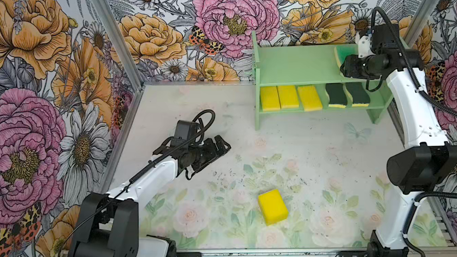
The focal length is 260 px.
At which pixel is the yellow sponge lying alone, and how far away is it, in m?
(274, 209), 0.823 m
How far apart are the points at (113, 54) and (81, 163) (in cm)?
46.2
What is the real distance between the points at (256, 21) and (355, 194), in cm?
74.6
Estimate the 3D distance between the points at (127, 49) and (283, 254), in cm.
100.7
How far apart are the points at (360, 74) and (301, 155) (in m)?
0.389
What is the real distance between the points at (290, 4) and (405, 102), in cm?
60.8
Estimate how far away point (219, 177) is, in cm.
93.4
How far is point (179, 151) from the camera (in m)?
0.657
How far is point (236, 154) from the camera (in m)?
0.999
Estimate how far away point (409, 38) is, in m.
1.074
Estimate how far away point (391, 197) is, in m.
0.613
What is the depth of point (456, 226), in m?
0.854
